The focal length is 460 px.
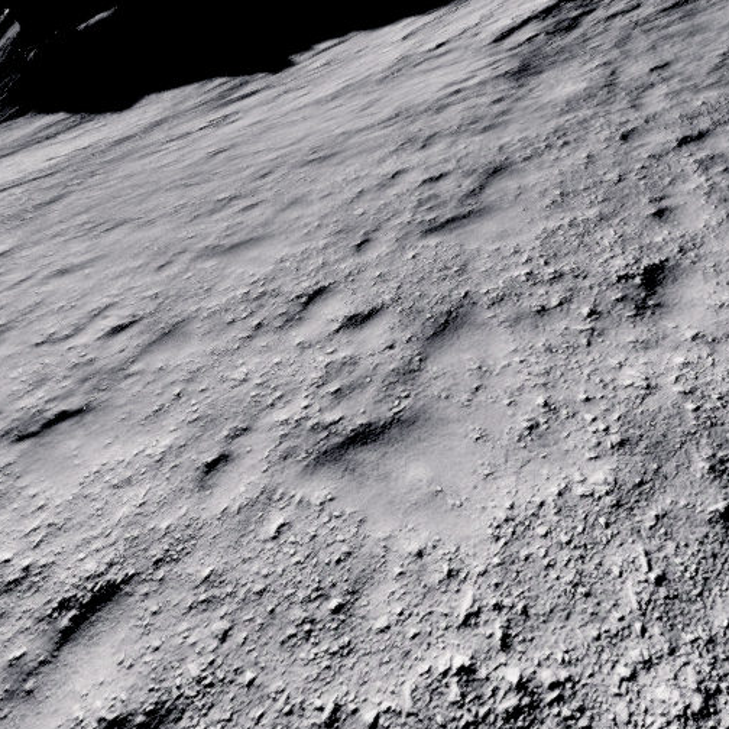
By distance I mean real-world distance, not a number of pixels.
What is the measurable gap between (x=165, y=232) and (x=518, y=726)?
35.3ft

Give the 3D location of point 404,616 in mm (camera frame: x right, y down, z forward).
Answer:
(262, 1579, 2923)

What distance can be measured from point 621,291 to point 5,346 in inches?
370

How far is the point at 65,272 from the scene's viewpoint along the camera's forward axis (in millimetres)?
10346

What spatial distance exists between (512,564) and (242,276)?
6133mm

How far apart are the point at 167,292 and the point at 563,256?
20.5 feet

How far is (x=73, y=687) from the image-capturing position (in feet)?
10.7

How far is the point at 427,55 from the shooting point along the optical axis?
55.0ft

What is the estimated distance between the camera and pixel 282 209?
9501mm

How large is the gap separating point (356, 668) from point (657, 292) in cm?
428

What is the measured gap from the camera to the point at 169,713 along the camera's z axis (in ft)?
9.67

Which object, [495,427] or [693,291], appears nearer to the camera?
[495,427]

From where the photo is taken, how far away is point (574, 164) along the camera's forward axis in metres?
7.13

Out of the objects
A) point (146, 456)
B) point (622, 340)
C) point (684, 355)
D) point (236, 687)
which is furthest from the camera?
point (146, 456)

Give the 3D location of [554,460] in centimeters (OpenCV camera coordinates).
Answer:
(145, 73, 342)

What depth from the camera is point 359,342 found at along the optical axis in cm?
535

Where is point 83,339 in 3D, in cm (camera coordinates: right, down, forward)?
(-433, -41, 759)

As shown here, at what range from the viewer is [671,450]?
3.18 metres

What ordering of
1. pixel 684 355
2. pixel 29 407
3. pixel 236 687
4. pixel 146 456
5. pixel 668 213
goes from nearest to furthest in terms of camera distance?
pixel 236 687 → pixel 684 355 → pixel 146 456 → pixel 668 213 → pixel 29 407

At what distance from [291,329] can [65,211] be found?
1284 cm

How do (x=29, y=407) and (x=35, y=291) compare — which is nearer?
(x=29, y=407)

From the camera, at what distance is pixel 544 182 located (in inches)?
274

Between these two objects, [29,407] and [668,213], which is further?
[29,407]
